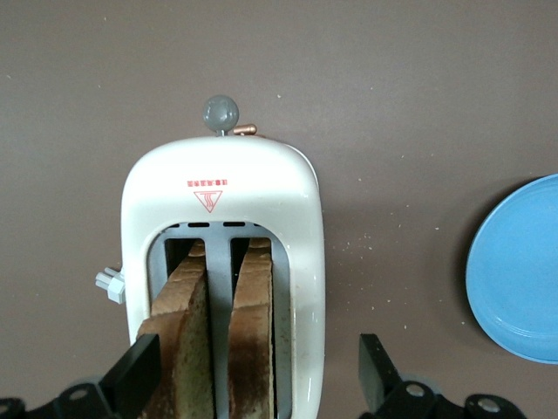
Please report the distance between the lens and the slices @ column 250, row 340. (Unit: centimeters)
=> Depth: 14.9 cm.
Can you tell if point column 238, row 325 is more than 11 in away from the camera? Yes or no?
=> no
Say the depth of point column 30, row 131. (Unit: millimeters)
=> About 366 mm from the camera.
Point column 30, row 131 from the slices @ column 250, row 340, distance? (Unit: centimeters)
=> Around 36.9 cm.
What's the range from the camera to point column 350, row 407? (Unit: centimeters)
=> Around 39.5 cm.
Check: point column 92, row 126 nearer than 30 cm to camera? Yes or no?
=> no
